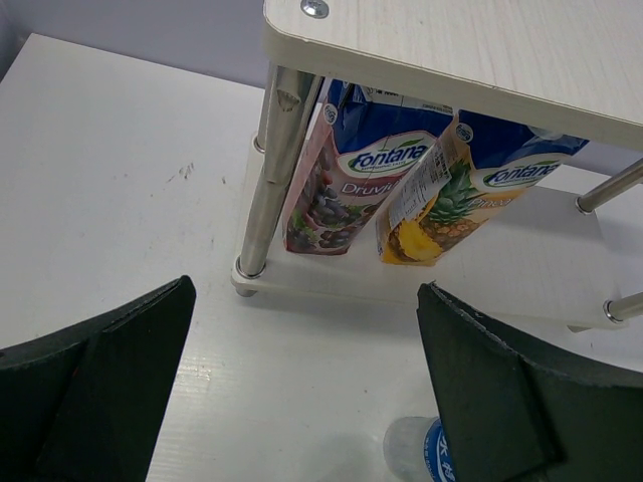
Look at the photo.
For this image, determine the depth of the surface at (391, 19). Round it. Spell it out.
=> Seven inches.
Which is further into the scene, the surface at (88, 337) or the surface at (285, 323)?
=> The surface at (285, 323).
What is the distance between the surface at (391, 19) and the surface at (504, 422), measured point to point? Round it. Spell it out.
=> Six inches.
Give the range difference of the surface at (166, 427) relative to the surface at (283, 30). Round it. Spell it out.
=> Nine inches.
